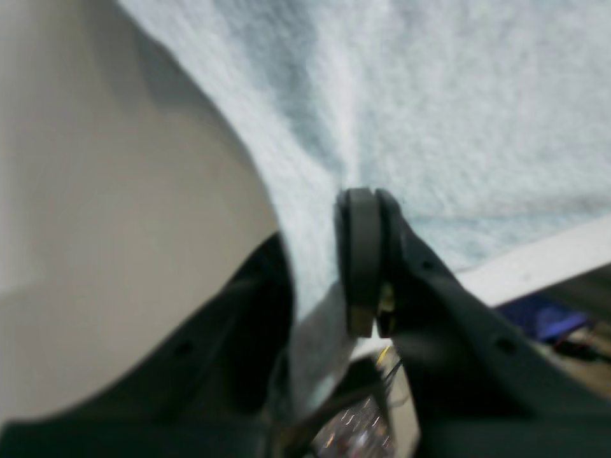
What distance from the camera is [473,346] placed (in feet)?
0.19

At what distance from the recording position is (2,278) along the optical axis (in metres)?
0.11

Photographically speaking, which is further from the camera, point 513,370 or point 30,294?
point 30,294

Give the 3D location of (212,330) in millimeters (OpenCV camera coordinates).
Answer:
(-17, 19, 69)

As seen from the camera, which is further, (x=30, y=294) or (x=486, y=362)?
(x=30, y=294)

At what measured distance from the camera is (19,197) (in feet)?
0.35

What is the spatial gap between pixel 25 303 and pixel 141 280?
0.03 metres

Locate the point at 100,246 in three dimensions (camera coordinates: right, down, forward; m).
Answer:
(-0.063, 0.005, 0.116)

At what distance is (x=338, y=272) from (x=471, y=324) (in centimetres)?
4.3

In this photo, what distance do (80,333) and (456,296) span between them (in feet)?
0.38

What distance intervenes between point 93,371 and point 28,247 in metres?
0.04

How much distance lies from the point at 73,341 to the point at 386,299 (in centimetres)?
10.0

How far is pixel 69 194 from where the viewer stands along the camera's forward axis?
0.364 feet

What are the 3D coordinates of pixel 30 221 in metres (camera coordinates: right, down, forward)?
(-0.079, -0.002, 0.109)

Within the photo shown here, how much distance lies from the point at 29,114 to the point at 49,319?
0.06 m

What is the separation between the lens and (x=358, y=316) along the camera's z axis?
97mm

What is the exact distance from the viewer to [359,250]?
9.3cm

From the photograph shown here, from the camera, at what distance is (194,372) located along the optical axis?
6.0cm

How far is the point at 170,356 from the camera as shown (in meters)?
0.06

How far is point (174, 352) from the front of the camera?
0.07 m
